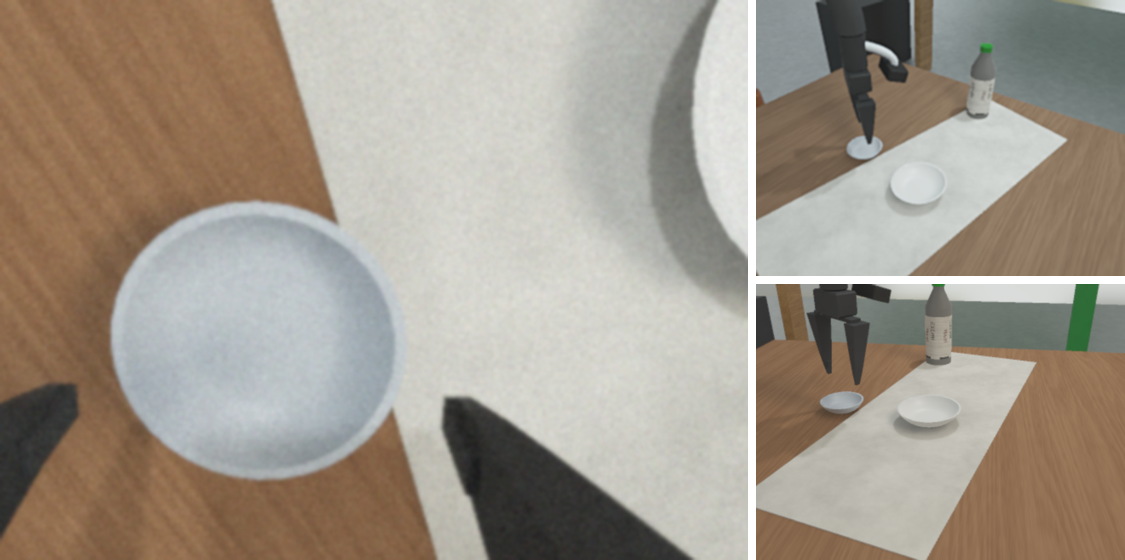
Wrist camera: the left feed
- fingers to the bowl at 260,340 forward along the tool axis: 0.055 metres
